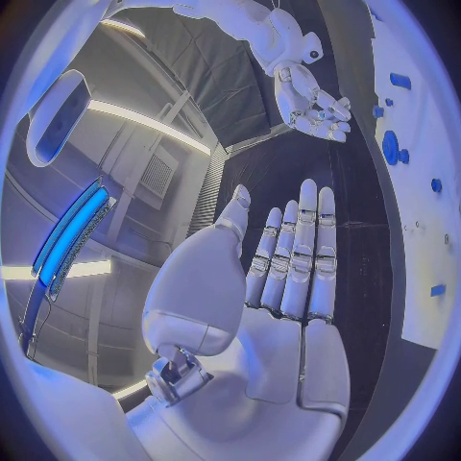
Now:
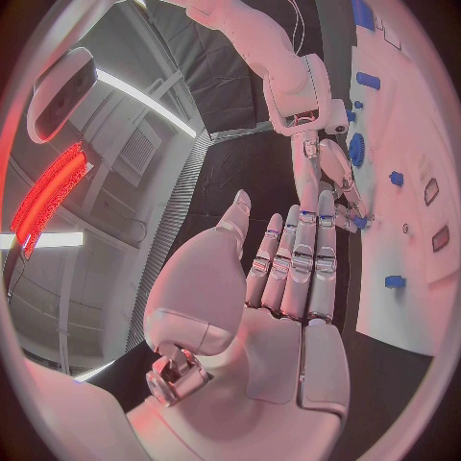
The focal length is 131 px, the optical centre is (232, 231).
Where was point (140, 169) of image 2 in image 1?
[161, 193]
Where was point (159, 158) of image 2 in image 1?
[178, 180]
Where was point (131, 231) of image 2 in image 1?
[157, 253]
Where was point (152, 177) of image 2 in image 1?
[173, 198]
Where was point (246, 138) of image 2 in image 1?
[262, 146]
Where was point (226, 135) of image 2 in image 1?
[241, 147]
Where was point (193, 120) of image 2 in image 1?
[206, 137]
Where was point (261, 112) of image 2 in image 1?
[274, 115]
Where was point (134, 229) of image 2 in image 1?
[160, 250]
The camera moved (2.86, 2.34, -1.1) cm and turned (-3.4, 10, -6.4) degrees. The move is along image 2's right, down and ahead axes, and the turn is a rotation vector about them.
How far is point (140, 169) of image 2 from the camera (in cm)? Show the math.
Match in image 1: (161, 193)
Lens distortion: too large to triangulate
Estimated depth ≈ 160.4 cm
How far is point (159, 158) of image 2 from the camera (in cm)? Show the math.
Match in image 1: (178, 180)
Lens distortion: too large to triangulate
Estimated depth ≈ 177.7 cm
